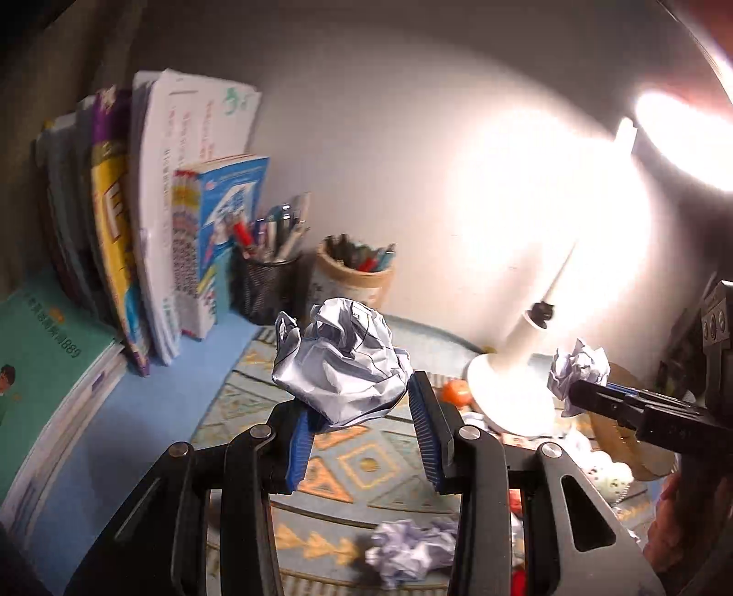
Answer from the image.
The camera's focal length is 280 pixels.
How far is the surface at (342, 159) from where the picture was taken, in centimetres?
33.7

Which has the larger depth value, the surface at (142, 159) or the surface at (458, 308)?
surface at (458, 308)

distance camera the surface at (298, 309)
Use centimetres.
38.3

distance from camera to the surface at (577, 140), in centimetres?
26.6

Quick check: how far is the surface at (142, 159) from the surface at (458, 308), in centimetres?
45.5

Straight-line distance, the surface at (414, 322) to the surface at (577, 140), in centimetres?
39.8

